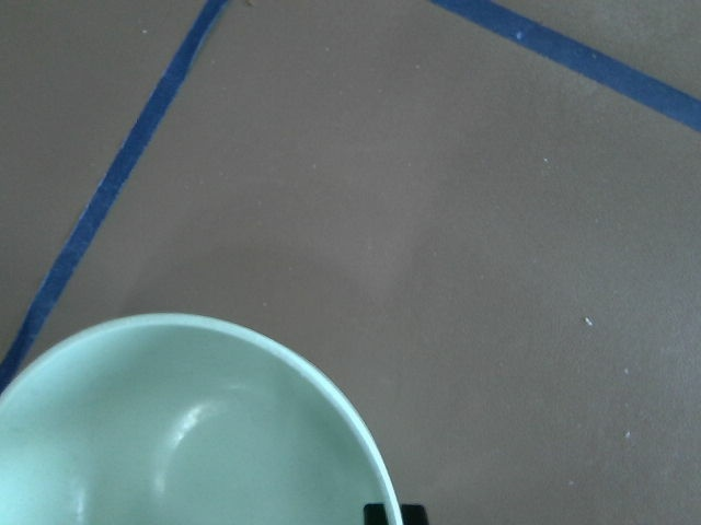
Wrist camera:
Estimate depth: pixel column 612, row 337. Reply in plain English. Pixel column 612, row 337 is at a depth of 17.6 cm.
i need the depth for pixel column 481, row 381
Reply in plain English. Pixel column 481, row 381 lies at roughly 18.1 cm from the camera.
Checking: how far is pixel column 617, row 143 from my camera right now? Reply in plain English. As far as I can tell, pixel column 617, row 143 is 18.0 cm from the camera.
